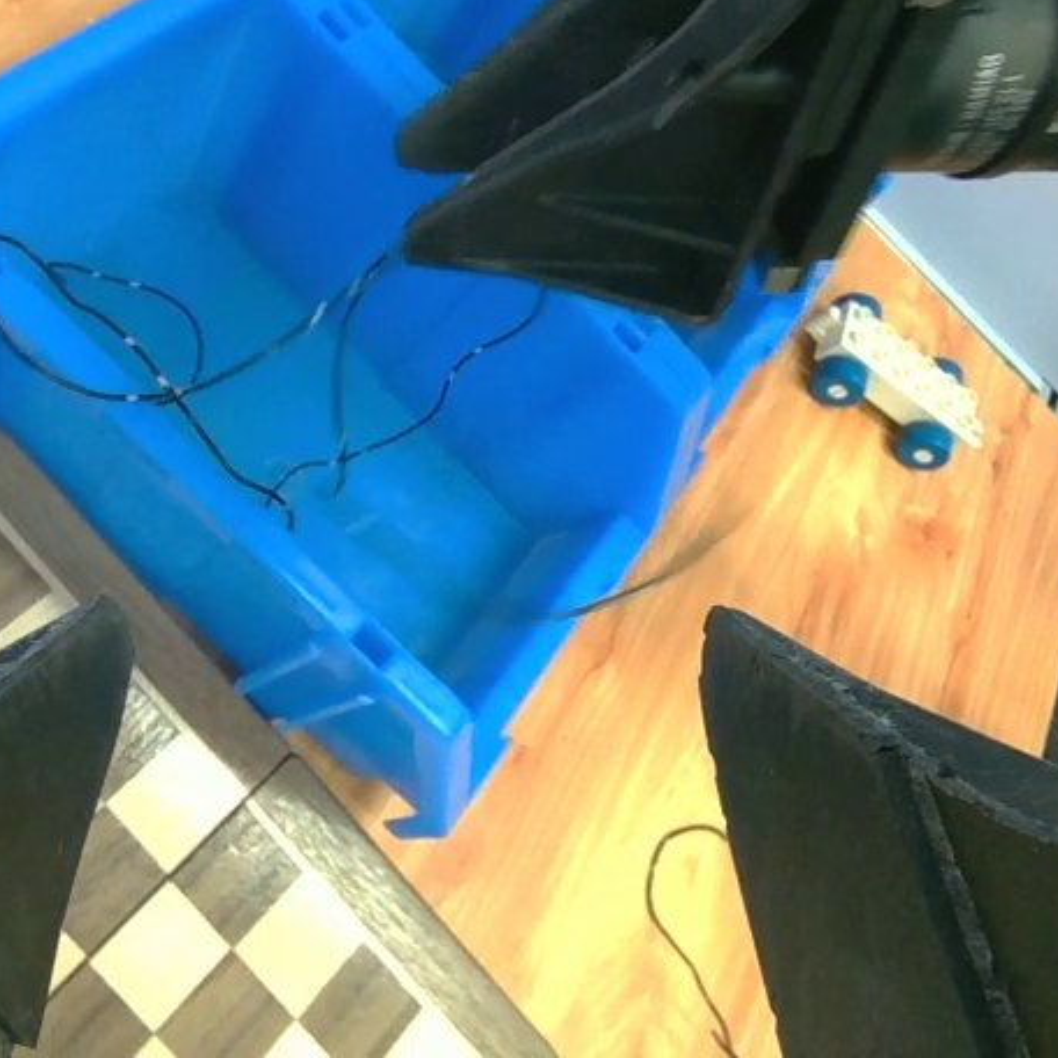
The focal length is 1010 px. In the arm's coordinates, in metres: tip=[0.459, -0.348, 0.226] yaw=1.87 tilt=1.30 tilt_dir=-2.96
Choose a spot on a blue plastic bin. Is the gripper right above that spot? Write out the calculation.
Blue plastic bin: pixel (172, 151)
Going straight down, the gripper lands at: (174, 776)
Error right in the image ~ -0.027 m
Error up in the image ~ 0.212 m
Image right, in the arm's axes = (cos(yaw), sin(yaw)) = (cos(1.87), sin(1.87)) = (-0.295, 0.956)
Image up, in the arm's axes = (-sin(yaw), cos(yaw)) = (-0.956, -0.295)
Move = error right * image right + error up * image up = -0.027 * (-0.295, 0.956) + 0.212 * (-0.956, -0.295) = (-0.195, -0.088) m
Goal = tip + move = (0.459, -0.348) + (-0.195, -0.088) = (0.264, -0.436) m
Distance to move = sqrt((-0.195)**2 + (-0.088)**2) = 0.214 m
Lined up (within 0.02 m)? 0.214 >= 0.02, so no
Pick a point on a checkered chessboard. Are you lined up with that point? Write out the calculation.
Checkered chessboard: pixel (219, 964)
Going straight down, the gripper lands at: (174, 776)
Error right in the image ~ 0.019 m
Error up in the image ~ -0.053 m
Image right, in the arm's axes = (cos(yaw), sin(yaw)) = (cos(1.87), sin(1.87)) = (-0.295, 0.956)
Image up, in the arm's axes = (-sin(yaw), cos(yaw)) = (-0.956, -0.295)
Move = error right * image right + error up * image up = 0.019 * (-0.295, 0.956) + (-0.053) * (-0.956, -0.295) = (0.045, 0.034) m
Goal = tip + move = (0.459, -0.348) + (0.045, 0.034) = (0.504, -0.314) m
Distance to move = sqrt(0.045**2 + 0.034**2) = 0.056 m
Lined up (within 0.02 m)? 0.056 >= 0.02, so no
